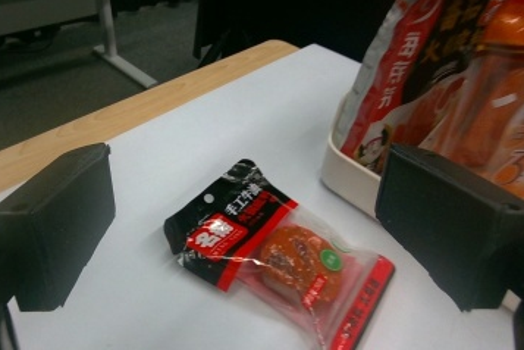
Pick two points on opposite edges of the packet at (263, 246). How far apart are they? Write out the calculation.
Actual size ≈ 15.1 cm
Edges: (196, 198), (366, 321)
Size in the image = sqrt((366 - 196)^2 + (321 - 198)^2) = 210 px
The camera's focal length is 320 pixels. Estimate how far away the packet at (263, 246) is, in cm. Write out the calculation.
Depth = focal length * actual size / size in the image = 320 * 15.1 / 210 = 23.0 cm
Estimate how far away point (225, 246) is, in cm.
23.2
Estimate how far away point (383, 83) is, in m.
0.23
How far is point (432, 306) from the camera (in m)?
0.24
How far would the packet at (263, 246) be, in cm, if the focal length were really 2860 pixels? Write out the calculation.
Depth = focal length * actual size / size in the image = 2860 * 15.1 / 210 = 205.6 cm
